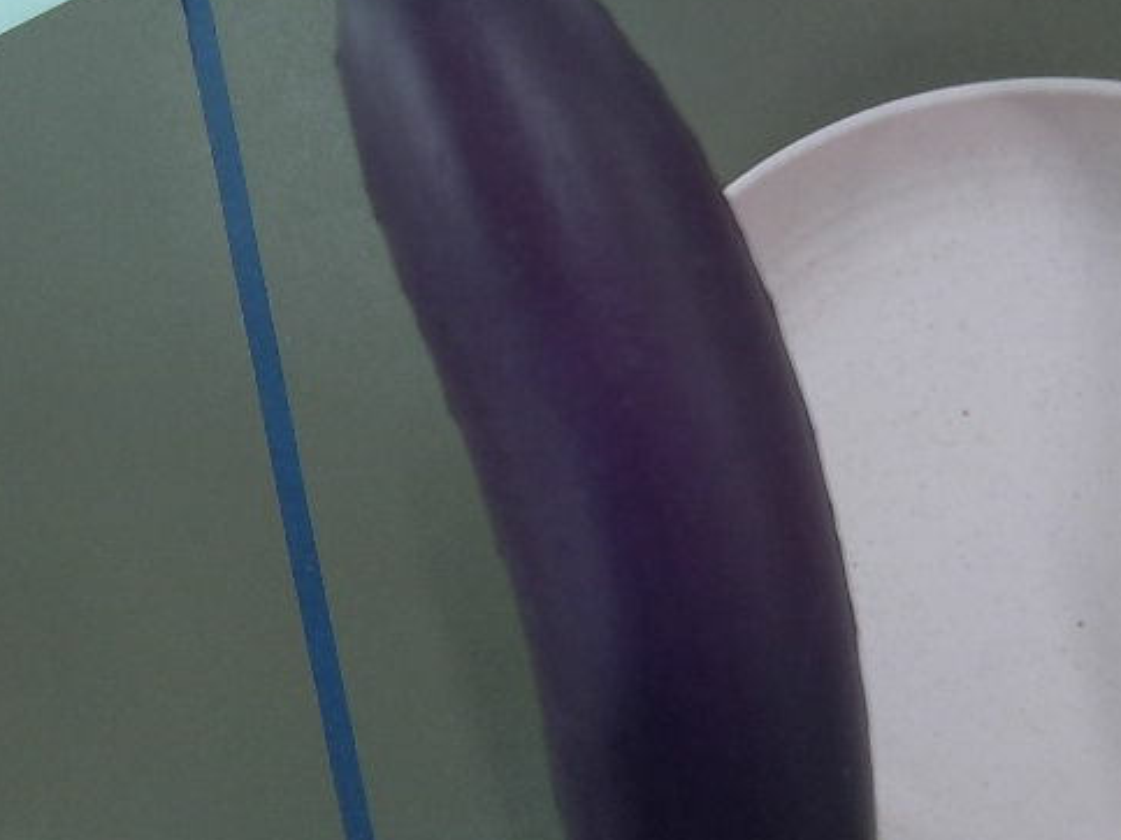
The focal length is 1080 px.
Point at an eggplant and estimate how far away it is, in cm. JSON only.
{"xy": [569, 251], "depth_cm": 9.9}
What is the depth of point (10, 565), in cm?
36.7
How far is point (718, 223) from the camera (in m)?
0.11
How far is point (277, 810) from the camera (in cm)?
32.7
